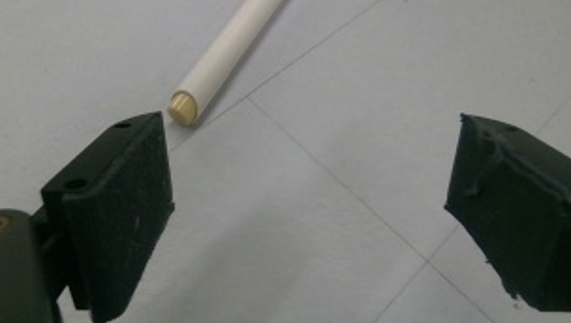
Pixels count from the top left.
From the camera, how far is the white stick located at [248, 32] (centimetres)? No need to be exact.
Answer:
17
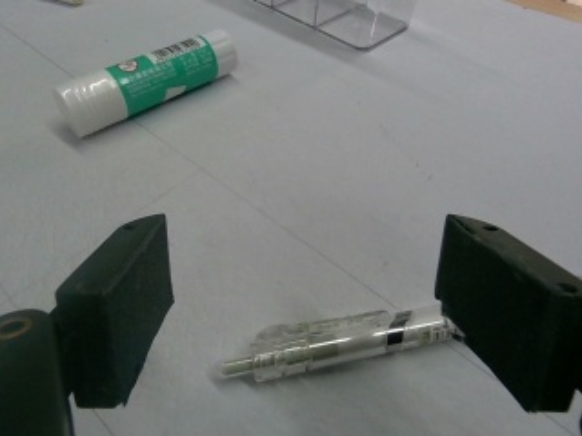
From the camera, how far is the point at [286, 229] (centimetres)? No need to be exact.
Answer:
16
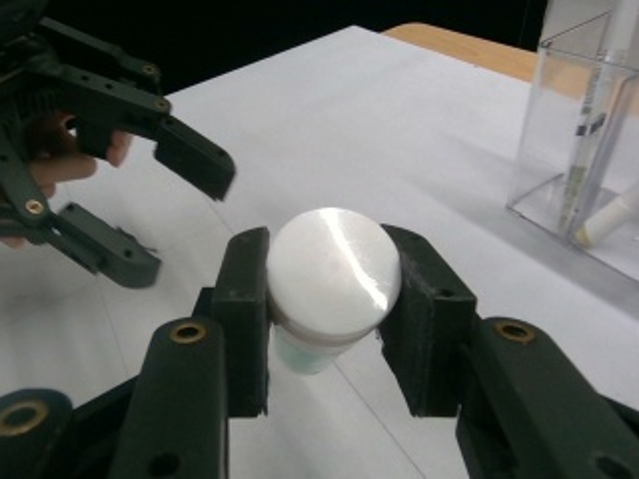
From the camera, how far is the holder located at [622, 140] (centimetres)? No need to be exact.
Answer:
20
